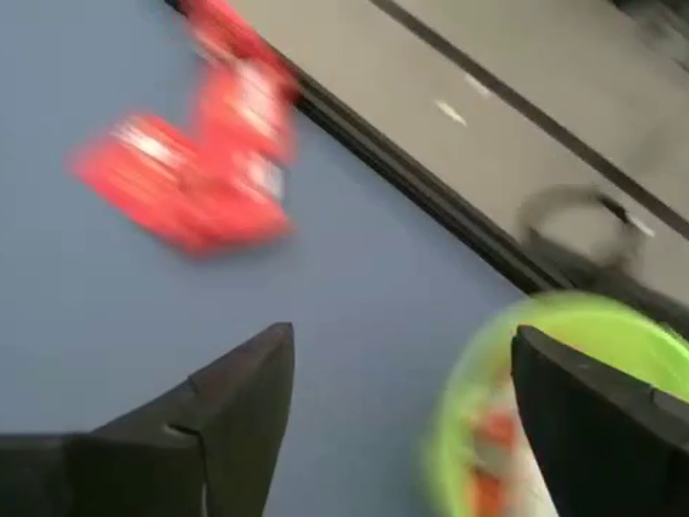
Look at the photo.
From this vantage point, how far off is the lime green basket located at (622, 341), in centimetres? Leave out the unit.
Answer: 22.9
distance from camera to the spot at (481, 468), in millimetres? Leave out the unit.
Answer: 225
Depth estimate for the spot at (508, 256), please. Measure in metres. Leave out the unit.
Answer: 0.337
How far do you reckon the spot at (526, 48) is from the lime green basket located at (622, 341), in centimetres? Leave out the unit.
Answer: 177.8
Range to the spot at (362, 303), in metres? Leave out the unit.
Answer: 0.322
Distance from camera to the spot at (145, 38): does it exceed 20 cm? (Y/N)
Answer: Y
